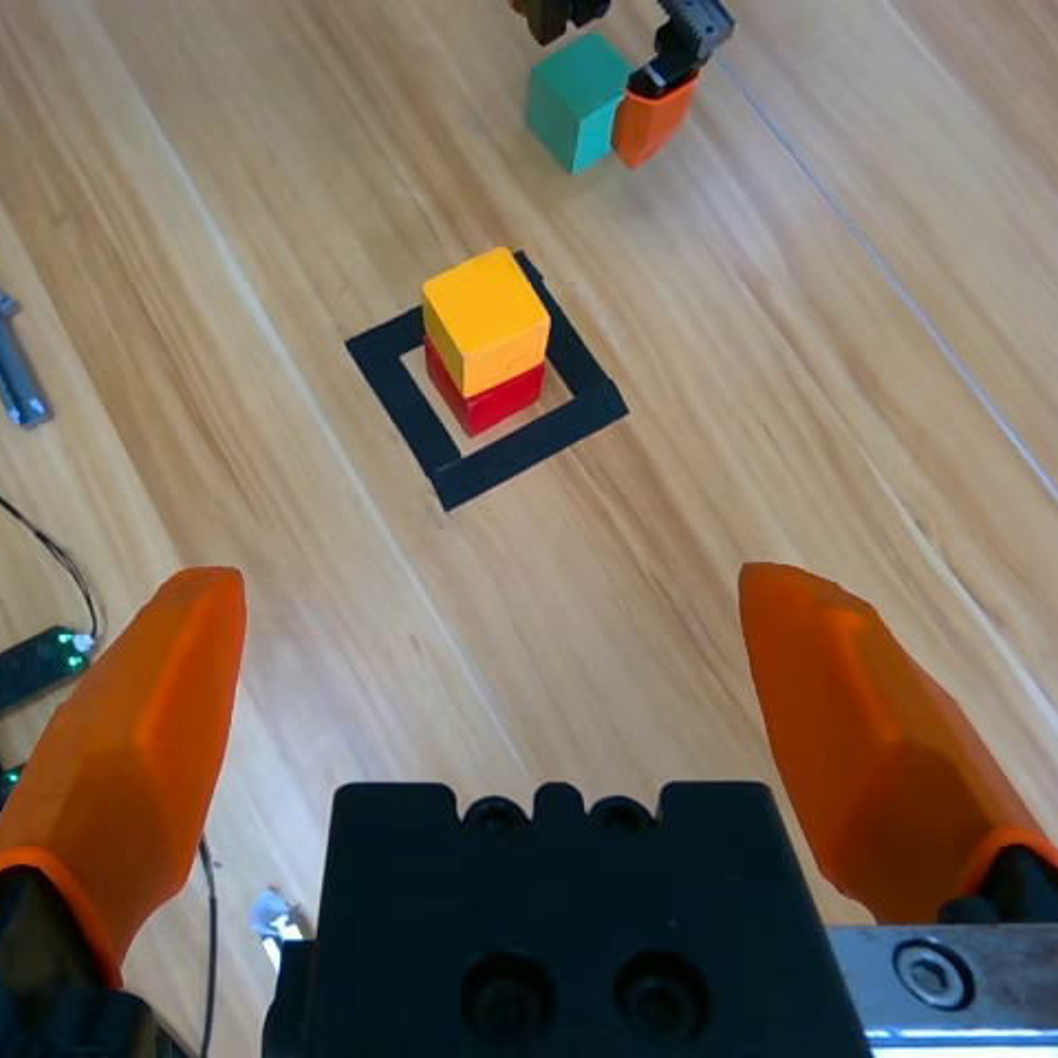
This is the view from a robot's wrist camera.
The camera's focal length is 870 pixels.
Prompt: Is the yellow cube seen at (483,309) too big across to fit between gripper fingers set to 7 centimeters?
Response: nope

Prompt: Which vertical direction in the image is the green cube seen at (580,82) from the yellow cube seen at (483,309)? Answer up or down.
Response: up

Prompt: Image question: is the green cube seen at (580,82) up or down from the red cube seen at (488,408)?
Response: up

